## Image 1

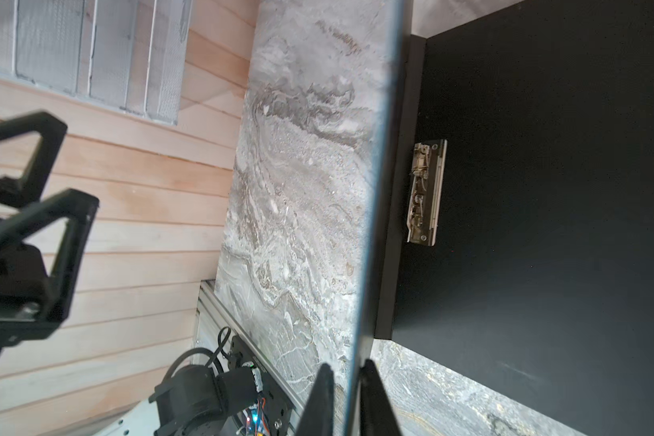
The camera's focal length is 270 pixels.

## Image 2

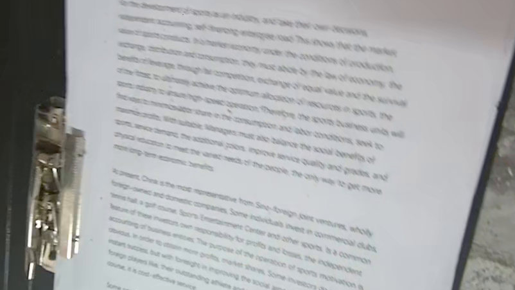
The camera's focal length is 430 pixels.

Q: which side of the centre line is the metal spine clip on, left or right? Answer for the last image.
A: Left
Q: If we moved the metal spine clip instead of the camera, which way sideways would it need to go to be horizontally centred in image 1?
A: Left
